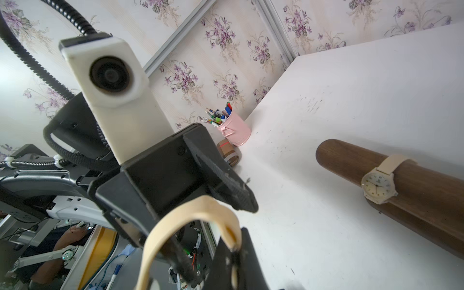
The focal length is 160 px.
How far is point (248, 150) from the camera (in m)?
0.578
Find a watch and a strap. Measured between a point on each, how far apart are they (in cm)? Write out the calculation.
Watch: pixel (377, 183), depth ≈ 20.2 cm
Strap: pixel (395, 159), depth ≈ 20.1 cm
Difference in the image plane ≈ 3.5 cm
Depth difference = 20.2 - 20.1 = 0.1 cm
Straight-line distance = √(difference in the image plane² + depth difference²) = √(3.5² + 0.1²) = 3.5 cm
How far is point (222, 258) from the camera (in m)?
0.070
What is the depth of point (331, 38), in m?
0.596
